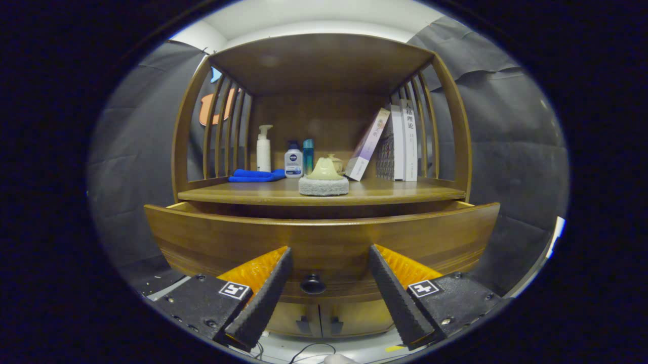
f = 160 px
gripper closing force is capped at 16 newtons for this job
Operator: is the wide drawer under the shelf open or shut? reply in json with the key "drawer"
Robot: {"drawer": "open"}
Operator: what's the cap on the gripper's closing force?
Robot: 16 newtons
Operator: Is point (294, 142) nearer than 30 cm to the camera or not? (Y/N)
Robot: N
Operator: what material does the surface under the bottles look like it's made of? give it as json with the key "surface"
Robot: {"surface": "wood"}
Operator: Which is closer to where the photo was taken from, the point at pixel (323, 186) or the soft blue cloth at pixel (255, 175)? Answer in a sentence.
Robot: That's the point at pixel (323, 186).
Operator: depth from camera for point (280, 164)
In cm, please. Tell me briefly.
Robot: Around 56.6 cm.
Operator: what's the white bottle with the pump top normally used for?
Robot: dispensing liquid, like soap or lotion
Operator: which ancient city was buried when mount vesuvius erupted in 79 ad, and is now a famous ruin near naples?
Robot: pompeii
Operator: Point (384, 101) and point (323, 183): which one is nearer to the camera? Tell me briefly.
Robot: Closer: point (323, 183)
